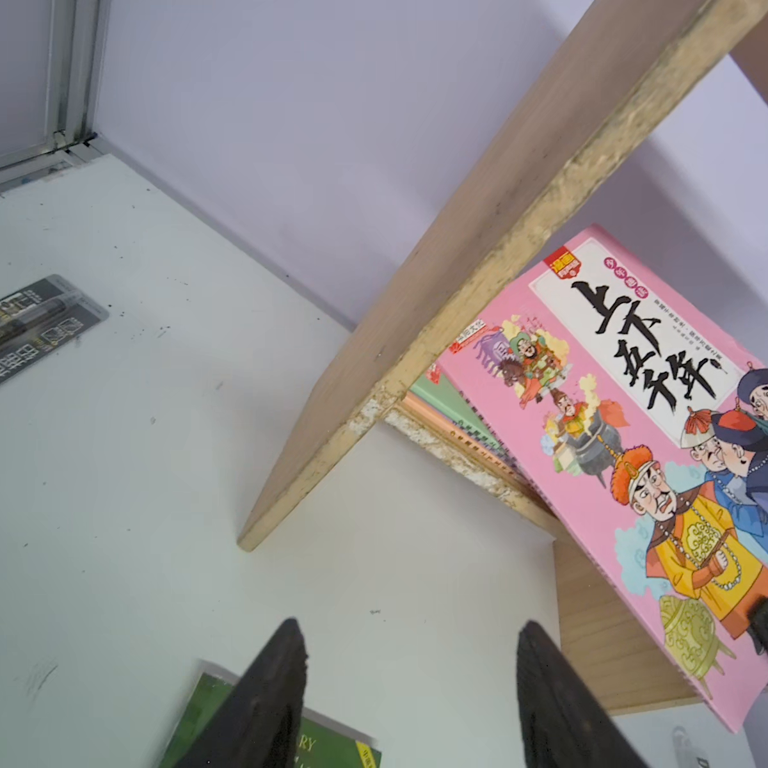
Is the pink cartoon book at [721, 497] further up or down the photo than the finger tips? Up.
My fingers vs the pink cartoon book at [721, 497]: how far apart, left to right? Right 18.3 cm.
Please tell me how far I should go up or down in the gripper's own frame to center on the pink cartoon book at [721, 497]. Down 7.7 cm.
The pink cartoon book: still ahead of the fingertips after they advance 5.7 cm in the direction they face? Yes.
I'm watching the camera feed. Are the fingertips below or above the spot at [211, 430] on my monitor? Below.
